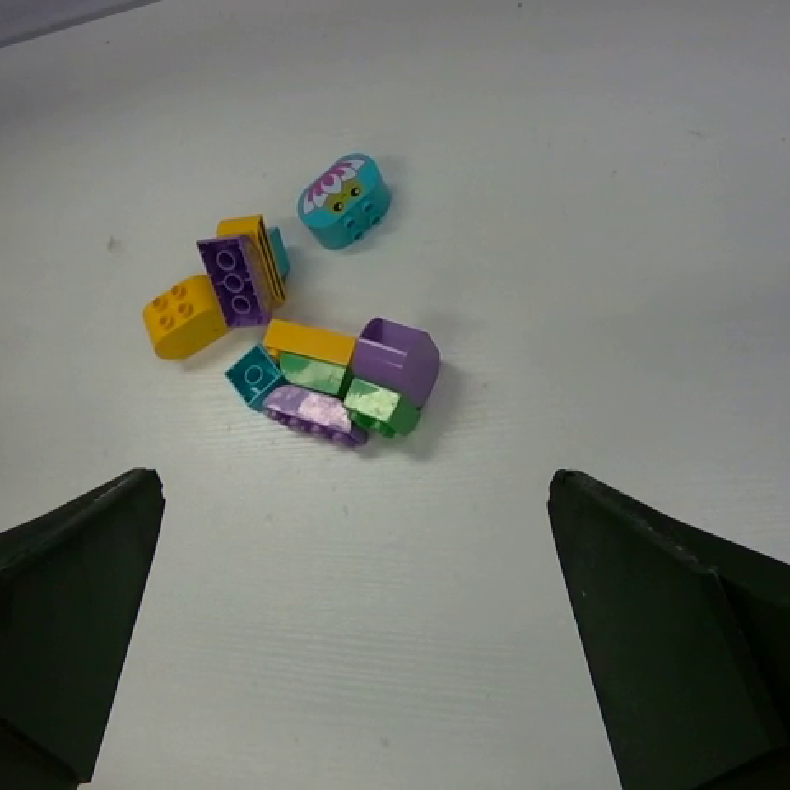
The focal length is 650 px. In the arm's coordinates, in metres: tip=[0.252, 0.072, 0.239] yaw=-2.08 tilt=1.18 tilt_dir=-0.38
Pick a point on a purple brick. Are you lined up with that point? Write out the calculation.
Purple brick: at (395, 354)
Spot straight below the gripper: (493, 548)
Gap right in the picture ~ -0.039 m
Gap up in the picture ~ 0.100 m
Picture right, in the arm's axes = (cos(yaw), sin(yaw)) = (cos(-2.08), sin(-2.08)) = (-0.487, -0.873)
Picture up, in the arm's axes = (-sin(yaw), cos(yaw)) = (0.873, -0.487)
Move = gap right * picture right + gap up * picture up = -0.039 * (-0.487, -0.873) + 0.100 * (0.873, -0.487) = (0.106, -0.015) m
New position = tip + move = (0.252, 0.072) + (0.106, -0.015) = (0.358, 0.057) m
Length of the move = sqrt(0.106**2 + (-0.015)**2) = 0.107 m
Lined up (within 0.02 m)? 0.107 >= 0.02, so no
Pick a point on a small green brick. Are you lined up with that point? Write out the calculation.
Small green brick: at (381, 410)
Spot straight below the gripper: (493, 548)
Gap right in the picture ~ -0.052 m
Gap up in the picture ~ 0.074 m
Picture right, in the arm's axes = (cos(yaw), sin(yaw)) = (cos(-2.08), sin(-2.08)) = (-0.487, -0.873)
Picture up, in the arm's axes = (-sin(yaw), cos(yaw)) = (0.873, -0.487)
Move = gap right * picture right + gap up * picture up = -0.052 * (-0.487, -0.873) + 0.074 * (0.873, -0.487) = (0.090, 0.009) m
New position = tip + move = (0.252, 0.072) + (0.090, 0.009) = (0.342, 0.081) m
Length of the move = sqrt(0.090**2 + 0.009**2) = 0.090 m
Lined up (within 0.02 m)? 0.090 >= 0.02, so no
